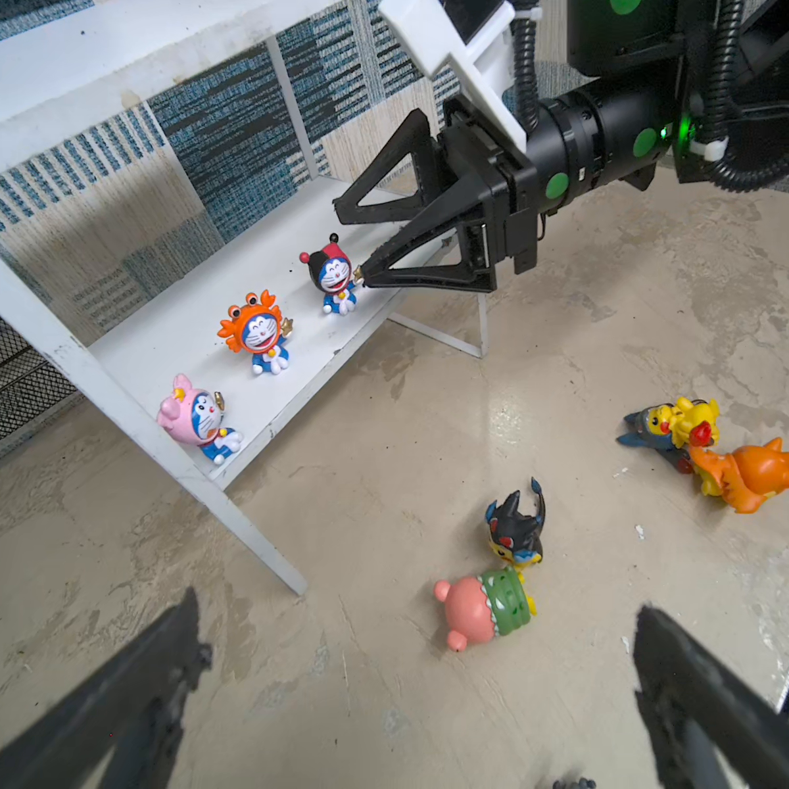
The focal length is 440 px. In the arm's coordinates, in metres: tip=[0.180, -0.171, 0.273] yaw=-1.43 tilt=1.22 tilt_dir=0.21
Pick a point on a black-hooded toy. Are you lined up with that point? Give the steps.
Black-hooded toy: at (517, 533)
Going straight down, the gripper lands at: (491, 754)
Gap right in the image ≈ 0.035 m
Gap up in the image ≈ 0.109 m
Image right, in the arm's axes = (cos(yaw), sin(yaw)) = (cos(-1.43), sin(-1.43)) = (0.140, -0.990)
Image up, in the arm's axes = (-sin(yaw), cos(yaw)) = (0.990, 0.140)
Move = gap right × image right + gap up × image up = 0.035 × (0.140, -0.990) + 0.109 × (0.990, 0.140) = (0.113, -0.019) m
Target = tip + move = (0.180, -0.171) + (0.113, -0.019) = (0.293, -0.190) m
Distance to move = √(0.113² + (-0.019)²) = 0.115 m
Lined up (within 0.02 m)? 0.115 ≥ 0.02, so no
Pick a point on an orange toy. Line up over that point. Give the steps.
Orange toy: at (755, 471)
Going straight down, the gripper lands at: (491, 754)
Gap right in the image ≈ 0.218 m
Gap up in the image ≈ 0.147 m
Image right, in the arm's axes = (cos(yaw), sin(yaw)) = (cos(-1.43), sin(-1.43)) = (0.140, -0.990)
Image up, in the arm's axes = (-sin(yaw), cos(yaw)) = (0.990, 0.140)
Move = gap right × image right + gap up × image up = 0.218 × (0.140, -0.990) + 0.147 × (0.990, 0.140) = (0.176, -0.195) m
Target = tip + move = (0.180, -0.171) + (0.176, -0.195) = (0.356, -0.366) m
Distance to move = √(0.176² + (-0.195)²) = 0.263 m
Already lined up (within 0.02 m)? 0.263 ≥ 0.02, so no
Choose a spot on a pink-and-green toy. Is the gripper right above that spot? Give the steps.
Pink-and-green toy: at (485, 609)
Going straight down, the gripper lands at: (491, 754)
Gap right in the image ≈ 0.007 m
Gap up in the image ≈ 0.071 m
Image right, in the arm's axes = (cos(yaw), sin(yaw)) = (cos(-1.43), sin(-1.43)) = (0.140, -0.990)
Image up, in the arm's axes = (-sin(yaw), cos(yaw)) = (0.990, 0.140)
Move = gap right × image right + gap up × image up = 0.007 × (0.140, -0.990) + 0.071 × (0.990, 0.140) = (0.071, 0.003) m
Target = tip + move = (0.180, -0.171) + (0.071, 0.003) = (0.251, -0.168) m
Distance to move = √(0.071² + 0.003²) = 0.071 m
Lined up (within 0.02 m)? 0.071 ≥ 0.02, so no
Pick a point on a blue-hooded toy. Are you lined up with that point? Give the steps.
Blue-hooded toy: at (672, 423)
Going straight down, the gripper lands at: (491, 754)
Gap right in the image ≈ 0.176 m
Gap up in the image ≈ 0.193 m
Image right, in the arm's axes = (cos(yaw), sin(yaw)) = (cos(-1.43), sin(-1.43)) = (0.140, -0.990)
Image up, in the arm's axes = (-sin(yaw), cos(yaw)) = (0.990, 0.140)
Move = gap right × image right + gap up × image up = 0.176 × (0.140, -0.990) + 0.193 × (0.990, 0.140) = (0.216, -0.147) m
Target = tip + move = (0.180, -0.171) + (0.216, -0.147) = (0.396, -0.318) m
Distance to move = √(0.216² + (-0.147)²) = 0.261 m
Lined up (within 0.02 m)? 0.261 ≥ 0.02, so no
